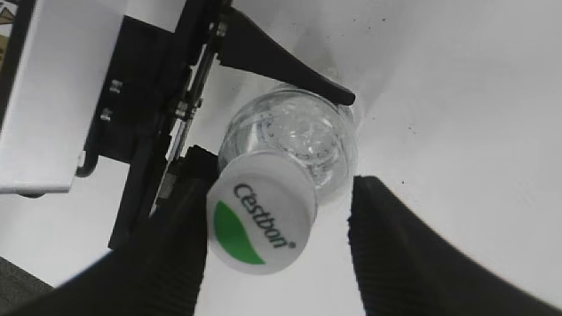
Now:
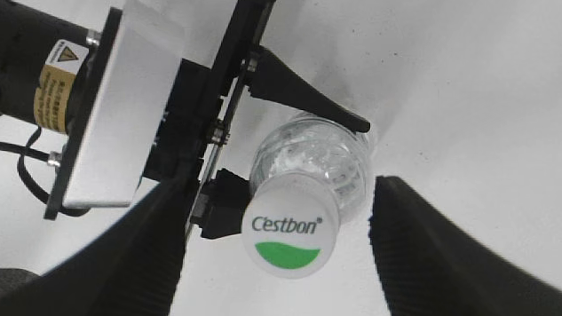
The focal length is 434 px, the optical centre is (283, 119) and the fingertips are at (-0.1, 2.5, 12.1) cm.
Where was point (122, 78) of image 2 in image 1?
[49, 38]
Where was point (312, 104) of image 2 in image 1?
[291, 74]
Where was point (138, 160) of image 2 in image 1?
[74, 137]
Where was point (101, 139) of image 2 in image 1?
[27, 114]
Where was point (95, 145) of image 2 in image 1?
[20, 120]
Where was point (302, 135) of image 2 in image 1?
[280, 108]
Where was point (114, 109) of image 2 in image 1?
[41, 75]
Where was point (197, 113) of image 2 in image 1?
[158, 84]
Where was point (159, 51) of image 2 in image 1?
[94, 6]
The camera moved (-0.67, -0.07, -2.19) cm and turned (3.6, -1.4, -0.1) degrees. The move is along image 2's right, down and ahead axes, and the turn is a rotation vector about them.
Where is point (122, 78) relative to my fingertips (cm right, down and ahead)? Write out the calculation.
Match in image 1: (49, 38)
Lens distortion: small
Without the rotation = (49, 38) rotated by (-3.6, 1.4, 0.1) degrees = (65, 66)
Disparity in x = 65 − 122 = -57 px
Pixels from centre = 65 − 283 = -218 px
Depth = (focal length × move right − pixels from centre × move ahead) / disparity = (434 × (-0.67) − (-218) × (-2.19)) / (-57) = (-290.78 − 477.42) / (-57) = -768.2 / (-57) = 13.5 cm
Right of the camera = (x − centre x) × depth / focal length = (122 − 283) × 13.5 / 434 = -5.0 cm
Down from the camera = (y − centre y) × depth / focal length = (78 − 119) × 13.5 / 434 = -1.3 cm
From the fingertips = (right, down, depth) − fingertips = (-5.0, -1.3, 13.5) − (-0.1, 2.5, 12.1) = (-4.9, -3.8, 1.4) cm
Between the fingers? no
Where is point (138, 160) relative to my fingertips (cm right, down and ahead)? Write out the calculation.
Match in image 1: (74, 137)
Lens distortion: small
Without the rotation = (74, 137) rotated by (-3.6, 1.4, 0.1) degrees = (86, 164)
Disparity in x = 86 − 138 = -52 px
Pixels from centre = 86 − 283 = -197 px
Depth = (focal length × move right − pixels from centre × move ahead) / disparity = (434 × (-0.67) − (-197) × (-2.19)) / (-52) = (-290.78 − 431.43) / (-52) = -722.21 / (-52) = 13.9 cm
Right of the camera = (x − centre x) × depth / focal length = (138 − 283) × 13.9 / 434 = -4.6 cm
Down from the camera = (y − centre y) × depth / focal length = (160 − 119) × 13.9 / 434 = 1.3 cm
From the fingertips = (right, down, depth) − fingertips = (-4.6, 1.3, 13.9) − (-0.1, 2.5, 12.1) = (-4.5, -1.2, 1.8) cm
Between the fingers? no
